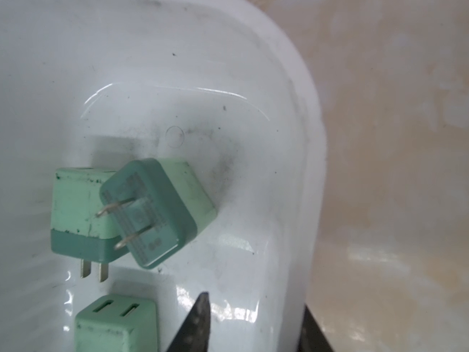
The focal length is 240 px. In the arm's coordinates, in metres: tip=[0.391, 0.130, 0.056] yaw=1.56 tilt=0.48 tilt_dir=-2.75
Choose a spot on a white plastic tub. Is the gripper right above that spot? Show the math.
White plastic tub: at (75, 72)
Spot straight below the gripper: (264, 277)
Offset right in the image ~ -0.089 m
Offset up in the image ~ 0.096 m
Image right, in the arm's axes = (cos(yaw), sin(yaw)) = (cos(1.56), sin(1.56)) = (0.011, 1.000)
Image up, in the arm's axes = (-sin(yaw), cos(yaw)) = (-1.000, 0.011)
Move = offset right * image right + offset up * image up = -0.089 * (0.011, 1.000) + 0.096 * (-1.000, 0.011) = (-0.097, -0.088) m
Goal = tip + move = (0.391, 0.130) + (-0.097, -0.088) = (0.294, 0.042) m
Distance to move = sqrt((-0.097)**2 + (-0.088)**2) = 0.131 m
Lined up (within 0.02 m)? 0.131 >= 0.02, so no
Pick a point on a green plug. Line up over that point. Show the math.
Green plug: at (116, 331)
Spot straight below the gripper: (264, 277)
Offset right in the image ~ -0.068 m
Offset up in the image ~ -0.020 m
Image right, in the arm's axes = (cos(yaw), sin(yaw)) = (cos(1.56), sin(1.56)) = (0.011, 1.000)
Image up, in the arm's axes = (-sin(yaw), cos(yaw)) = (-1.000, 0.011)
Move = offset right * image right + offset up * image up = -0.068 * (0.011, 1.000) + (-0.020) * (-1.000, 0.011) = (0.019, -0.068) m
Goal = tip + move = (0.391, 0.130) + (0.019, -0.068) = (0.410, 0.062) m
Distance to move = sqrt(0.019**2 + (-0.068)**2) = 0.071 m
Lined up already (within 0.02 m)? 0.071 >= 0.02, so no
